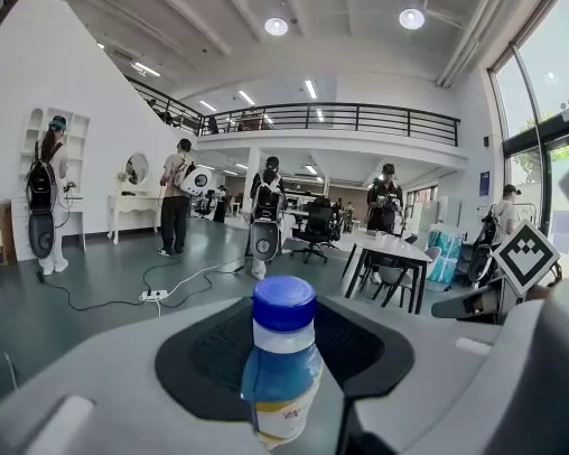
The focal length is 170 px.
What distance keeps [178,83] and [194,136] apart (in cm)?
355.9

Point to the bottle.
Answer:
[285, 363]

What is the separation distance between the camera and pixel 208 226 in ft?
14.580

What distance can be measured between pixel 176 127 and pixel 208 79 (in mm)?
2549

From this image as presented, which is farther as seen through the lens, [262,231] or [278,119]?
[278,119]

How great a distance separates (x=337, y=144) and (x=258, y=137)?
2.162 m

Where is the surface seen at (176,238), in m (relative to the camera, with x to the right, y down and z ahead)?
(-1.585, 0.175, 2.241)

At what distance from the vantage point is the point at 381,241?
157.3cm

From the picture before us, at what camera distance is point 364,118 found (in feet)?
11.633

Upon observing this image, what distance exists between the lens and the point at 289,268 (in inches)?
98.73

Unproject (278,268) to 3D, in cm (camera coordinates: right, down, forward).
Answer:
(-8.9, 60.0, 244.8)

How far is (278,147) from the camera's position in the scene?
4.152 metres

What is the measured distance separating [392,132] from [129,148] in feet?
18.535

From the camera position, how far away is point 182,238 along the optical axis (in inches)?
89.36

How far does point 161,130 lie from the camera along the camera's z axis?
2.700m

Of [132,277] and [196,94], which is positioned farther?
[196,94]

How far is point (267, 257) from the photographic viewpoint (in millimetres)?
1940

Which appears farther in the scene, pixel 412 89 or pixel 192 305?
pixel 412 89
